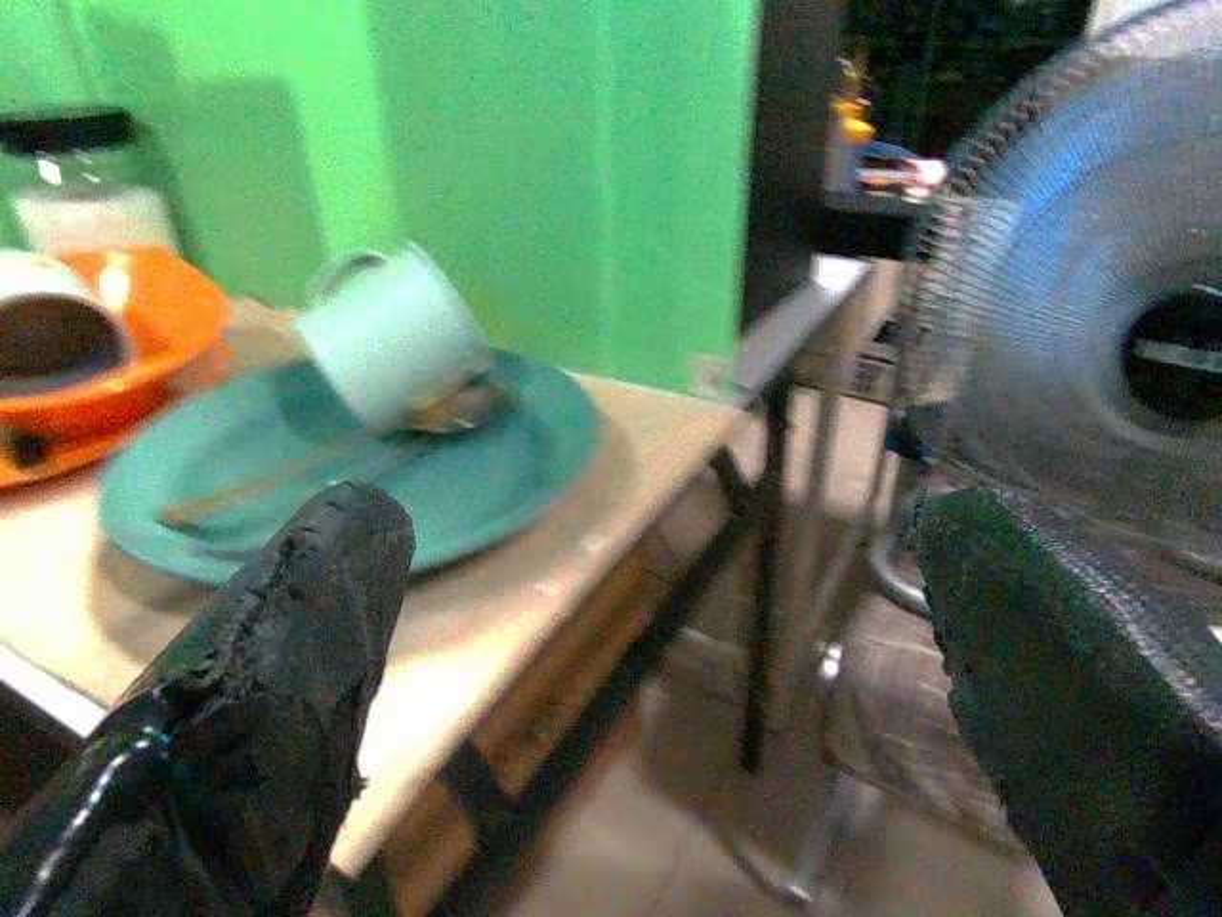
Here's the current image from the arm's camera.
The mug at (388, 329) appears at a camera distance of 375 millimetres.
To fit around the mug at (388, 329), the fingers should spread 75 millimetres.
